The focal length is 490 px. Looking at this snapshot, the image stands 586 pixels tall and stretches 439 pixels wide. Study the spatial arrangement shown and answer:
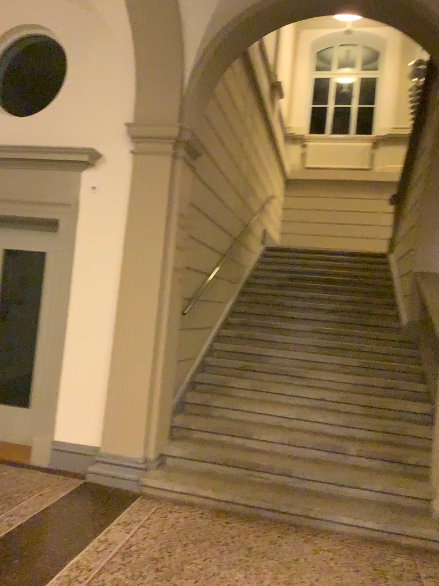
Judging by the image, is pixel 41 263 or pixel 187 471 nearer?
pixel 187 471

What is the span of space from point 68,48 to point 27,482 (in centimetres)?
374

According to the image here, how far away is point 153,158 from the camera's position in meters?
4.11

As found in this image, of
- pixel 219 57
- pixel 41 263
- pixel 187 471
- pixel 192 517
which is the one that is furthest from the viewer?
pixel 41 263

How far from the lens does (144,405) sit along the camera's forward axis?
4012 mm

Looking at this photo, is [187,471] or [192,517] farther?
[187,471]

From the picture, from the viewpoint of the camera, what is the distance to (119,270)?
4.23 m

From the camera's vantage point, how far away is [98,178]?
4.32m

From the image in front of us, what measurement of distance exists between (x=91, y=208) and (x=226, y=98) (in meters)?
1.77

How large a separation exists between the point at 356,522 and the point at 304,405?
1.40 m

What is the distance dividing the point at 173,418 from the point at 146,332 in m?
1.10

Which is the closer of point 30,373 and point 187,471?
point 187,471

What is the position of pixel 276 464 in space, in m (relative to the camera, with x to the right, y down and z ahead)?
(0.48, 1.46, 4.00)

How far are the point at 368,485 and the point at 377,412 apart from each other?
0.89m

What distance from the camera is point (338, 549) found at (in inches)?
127

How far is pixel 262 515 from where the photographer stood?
353cm

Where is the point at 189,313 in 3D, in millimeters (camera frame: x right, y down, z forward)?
(-279, 261, 4707)

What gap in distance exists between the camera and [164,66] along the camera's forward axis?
4039 millimetres

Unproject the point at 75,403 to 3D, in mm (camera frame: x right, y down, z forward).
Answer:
(-1249, 1013, 4250)

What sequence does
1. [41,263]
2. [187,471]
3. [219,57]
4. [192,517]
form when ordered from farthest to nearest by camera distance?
[41,263] > [219,57] > [187,471] > [192,517]

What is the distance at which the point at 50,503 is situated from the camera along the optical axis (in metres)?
3.42

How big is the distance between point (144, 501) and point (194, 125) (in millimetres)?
3051

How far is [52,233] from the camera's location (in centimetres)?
471
